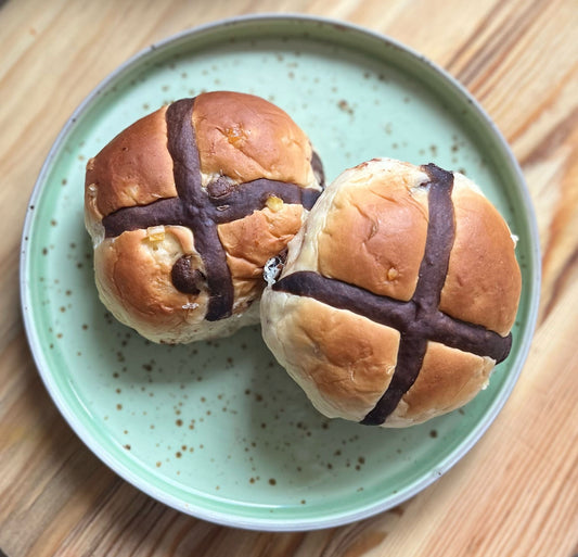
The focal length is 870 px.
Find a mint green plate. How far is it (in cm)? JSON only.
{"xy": [238, 384], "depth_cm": 29.8}
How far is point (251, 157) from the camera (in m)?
0.26
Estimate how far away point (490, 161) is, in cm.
30.7
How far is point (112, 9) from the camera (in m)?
0.31
